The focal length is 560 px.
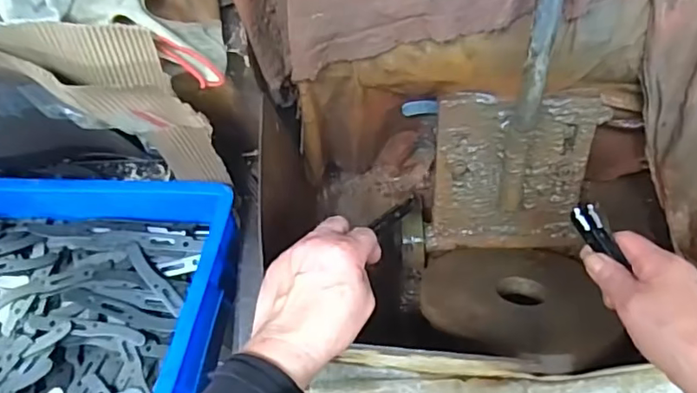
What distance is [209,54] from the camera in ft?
1.57

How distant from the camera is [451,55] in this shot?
462mm

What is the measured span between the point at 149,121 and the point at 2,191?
0.803ft

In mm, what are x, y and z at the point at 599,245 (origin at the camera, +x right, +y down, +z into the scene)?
(196, 39, 424)

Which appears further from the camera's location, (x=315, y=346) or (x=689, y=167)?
(x=689, y=167)

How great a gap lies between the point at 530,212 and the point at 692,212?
161 mm

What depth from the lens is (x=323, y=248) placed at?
0.41 meters

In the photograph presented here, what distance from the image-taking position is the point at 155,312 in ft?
1.98

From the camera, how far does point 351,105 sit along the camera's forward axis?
0.53 metres

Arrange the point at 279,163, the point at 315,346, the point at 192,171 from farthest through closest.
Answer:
the point at 192,171
the point at 279,163
the point at 315,346

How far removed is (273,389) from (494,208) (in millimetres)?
322

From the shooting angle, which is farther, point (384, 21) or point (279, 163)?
point (279, 163)

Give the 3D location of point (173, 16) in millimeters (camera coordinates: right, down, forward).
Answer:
(-143, -150, 483)

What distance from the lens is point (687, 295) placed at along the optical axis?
357mm

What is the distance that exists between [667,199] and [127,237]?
56.9 cm

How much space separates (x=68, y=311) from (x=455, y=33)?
18.76 inches

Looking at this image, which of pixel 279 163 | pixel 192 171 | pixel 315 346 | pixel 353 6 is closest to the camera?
pixel 315 346

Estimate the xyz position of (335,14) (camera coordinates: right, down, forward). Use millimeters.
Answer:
(-9, -140, 435)

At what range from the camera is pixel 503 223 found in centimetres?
59.1

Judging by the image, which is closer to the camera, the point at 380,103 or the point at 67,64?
the point at 67,64

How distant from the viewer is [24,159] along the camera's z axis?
26.03 inches

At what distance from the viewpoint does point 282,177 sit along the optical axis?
52.2 cm

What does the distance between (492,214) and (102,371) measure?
434 millimetres
